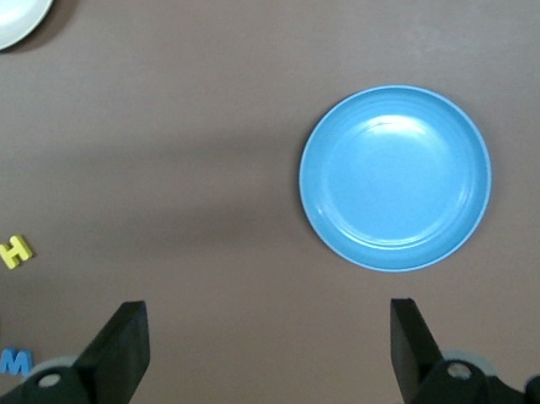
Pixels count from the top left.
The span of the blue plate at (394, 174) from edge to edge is 19.7 centimetres.
